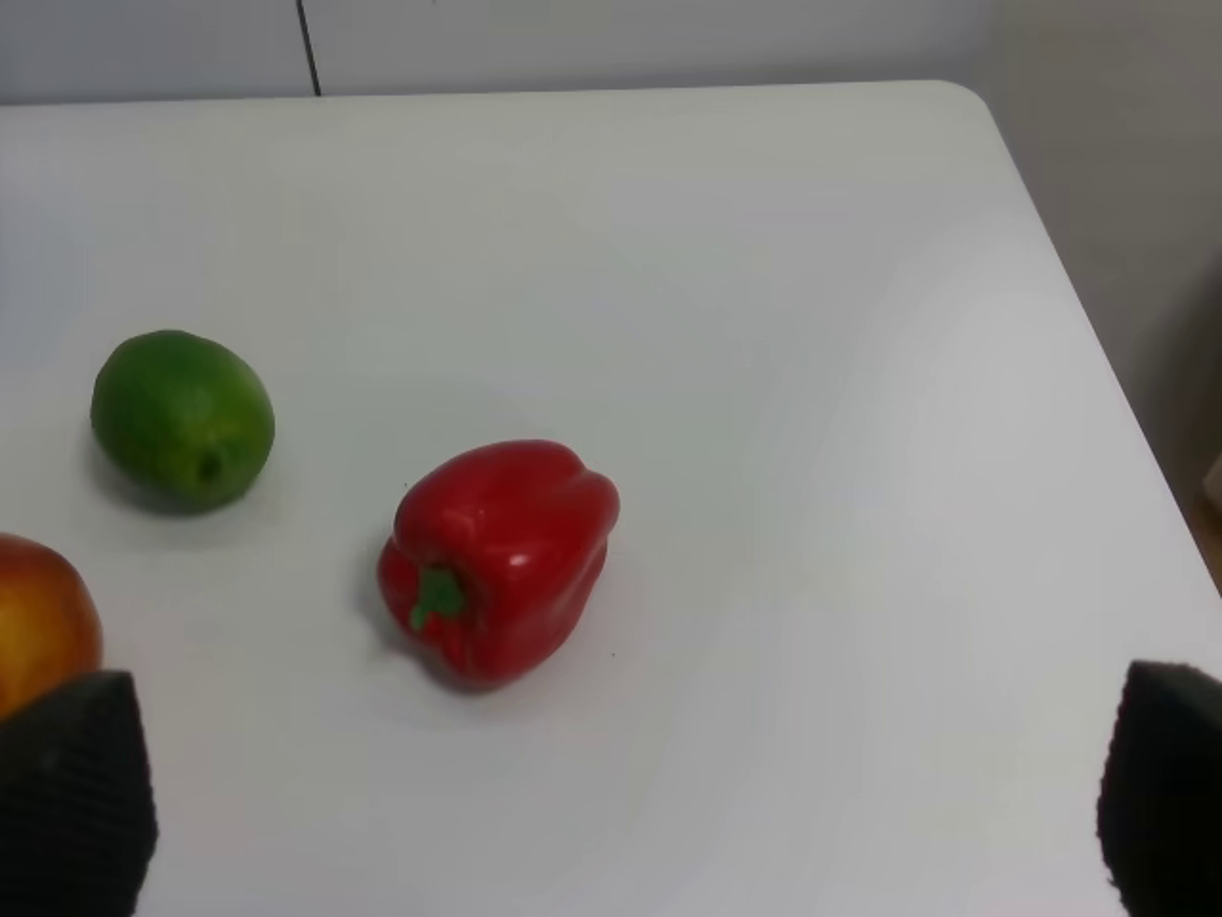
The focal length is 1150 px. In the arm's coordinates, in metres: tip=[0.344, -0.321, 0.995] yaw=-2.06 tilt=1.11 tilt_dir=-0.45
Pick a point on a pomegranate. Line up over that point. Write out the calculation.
Pomegranate: pixel (39, 623)
Where the gripper would land: below the image
Gap right in the image ≈ -0.196 m
Gap up in the image ≈ 0.147 m
Image right, in the arm's axes = (cos(yaw), sin(yaw)) = (cos(-2.06), sin(-2.06)) = (-0.470, -0.883)
Image up, in the arm's axes = (-sin(yaw), cos(yaw)) = (0.883, -0.470)
Move = gap right × image right + gap up × image up = -0.196 × (-0.470, -0.883) + 0.147 × (0.883, -0.470) = (0.222, 0.104) m
New position = tip + move = (0.344, -0.321) + (0.222, 0.104) = (0.566, -0.217) m
Length of the move = √(0.222² + 0.104²) = 0.245 m
Lined up before moving (within 0.02 m)? 0.245 ≥ 0.02, so no
